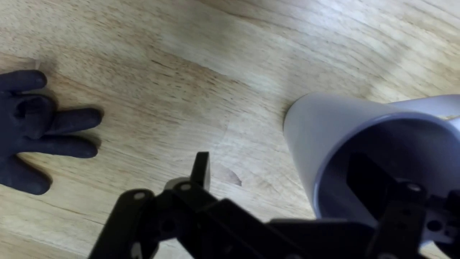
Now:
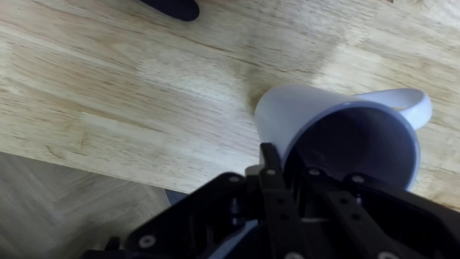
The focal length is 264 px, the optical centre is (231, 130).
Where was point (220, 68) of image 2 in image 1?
[78, 227]
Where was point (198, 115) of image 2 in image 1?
out of view
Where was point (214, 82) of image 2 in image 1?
[73, 238]
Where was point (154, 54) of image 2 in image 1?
[15, 212]
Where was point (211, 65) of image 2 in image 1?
[69, 224]
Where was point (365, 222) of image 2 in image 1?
on the gripper
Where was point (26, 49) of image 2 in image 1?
out of view
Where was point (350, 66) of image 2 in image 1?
hidden
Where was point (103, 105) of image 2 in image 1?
out of view
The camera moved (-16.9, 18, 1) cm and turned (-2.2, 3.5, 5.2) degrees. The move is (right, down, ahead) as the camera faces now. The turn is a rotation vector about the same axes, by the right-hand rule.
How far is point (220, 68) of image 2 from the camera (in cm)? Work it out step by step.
Match in image 1: (78, 227)
Lens distortion: small
With the camera's turn undone = (78, 227) rotated by (2.2, -3.5, -5.2) degrees = (67, 233)
Parallax in y = 233 - 68 = 165 px
Pixels from centre = 233 - 130 = 103 px
Depth = (focal length × move down - pixels from centre × move ahead) / parallax = (264 × 18 - 103 × 1) / 165 = (4752 - 103) / 165 = 4649 / 165 = 28.2 cm
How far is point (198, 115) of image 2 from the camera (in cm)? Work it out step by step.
Match in image 1: out of view, so can't triangulate
Depth ≈ 29.6 cm
